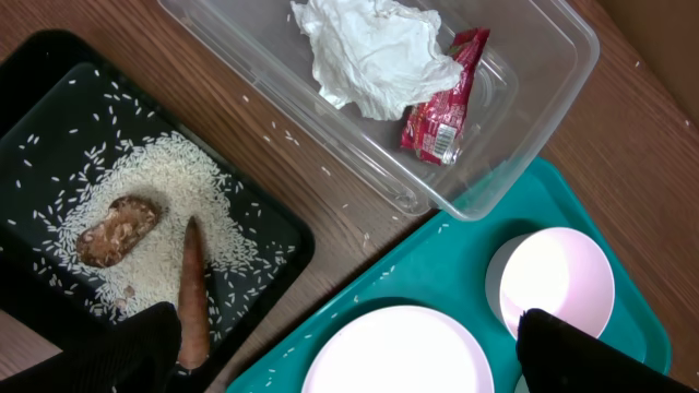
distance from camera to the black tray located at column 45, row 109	29.1 cm
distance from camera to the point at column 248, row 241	32.0 cm
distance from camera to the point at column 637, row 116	40.6 cm
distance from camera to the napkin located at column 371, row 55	30.0 cm
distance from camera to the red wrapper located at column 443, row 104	33.1 cm
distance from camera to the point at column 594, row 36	27.2 cm
